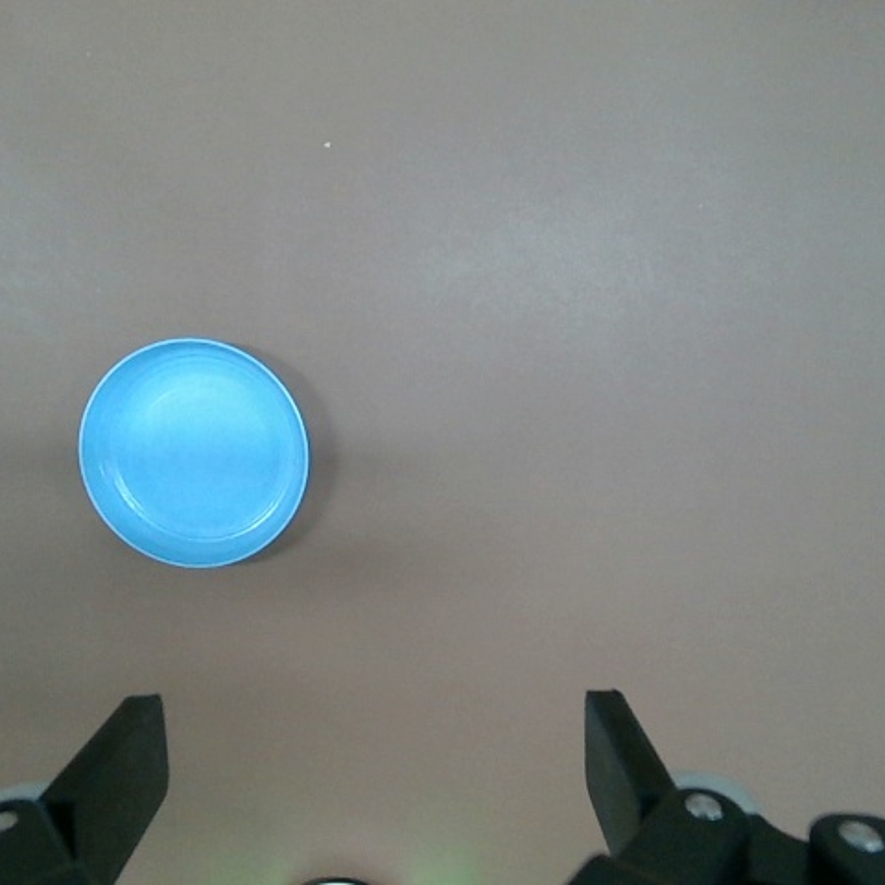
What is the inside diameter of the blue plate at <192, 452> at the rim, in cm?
18.3
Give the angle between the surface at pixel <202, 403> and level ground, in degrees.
1
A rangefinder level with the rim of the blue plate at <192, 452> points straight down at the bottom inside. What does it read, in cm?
1.6
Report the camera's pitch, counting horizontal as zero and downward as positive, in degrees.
82
